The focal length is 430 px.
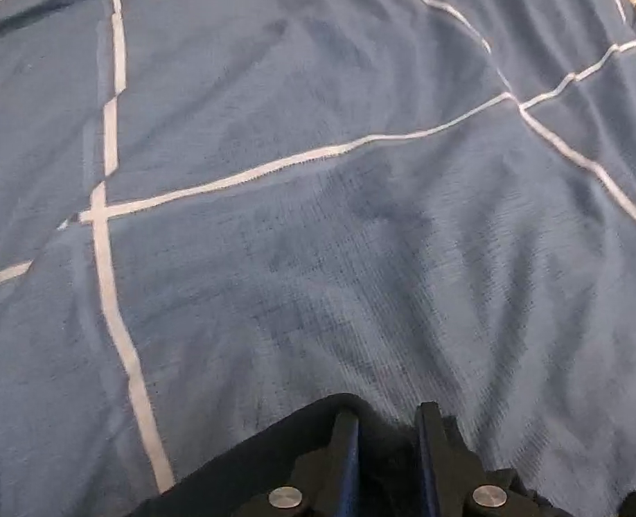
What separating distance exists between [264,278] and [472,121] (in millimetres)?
179

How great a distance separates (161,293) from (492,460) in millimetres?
173

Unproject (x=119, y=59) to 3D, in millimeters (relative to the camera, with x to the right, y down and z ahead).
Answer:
(-153, -150, 270)

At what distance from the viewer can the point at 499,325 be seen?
0.191 metres

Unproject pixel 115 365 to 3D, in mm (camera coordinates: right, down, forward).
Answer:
(-97, 47, 180)

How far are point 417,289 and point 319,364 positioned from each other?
0.060 m

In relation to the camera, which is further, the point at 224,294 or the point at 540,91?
the point at 540,91

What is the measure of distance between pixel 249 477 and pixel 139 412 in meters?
0.061

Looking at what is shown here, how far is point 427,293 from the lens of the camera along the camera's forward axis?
0.656ft

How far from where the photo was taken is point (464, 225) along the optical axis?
0.220 meters

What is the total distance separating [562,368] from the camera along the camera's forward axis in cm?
17.8

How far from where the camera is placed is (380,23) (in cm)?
34.5

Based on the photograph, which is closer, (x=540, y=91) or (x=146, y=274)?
(x=146, y=274)

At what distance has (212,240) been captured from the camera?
0.717 feet

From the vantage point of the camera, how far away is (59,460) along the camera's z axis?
152 mm

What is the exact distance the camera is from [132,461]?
15.9cm

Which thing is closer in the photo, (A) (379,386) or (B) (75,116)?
(A) (379,386)
